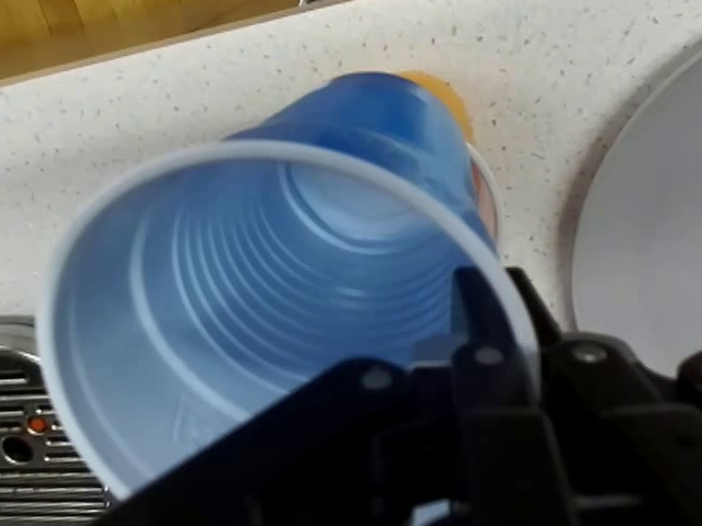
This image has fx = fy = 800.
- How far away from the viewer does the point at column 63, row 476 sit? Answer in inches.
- About 18.4in.
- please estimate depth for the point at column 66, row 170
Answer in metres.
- About 0.430m.
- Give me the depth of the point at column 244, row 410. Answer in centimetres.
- About 19.6cm.
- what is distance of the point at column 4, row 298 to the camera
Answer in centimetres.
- About 47.3cm.
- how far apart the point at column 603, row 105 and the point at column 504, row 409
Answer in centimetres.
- About 29.1cm.
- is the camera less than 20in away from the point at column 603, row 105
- Yes.
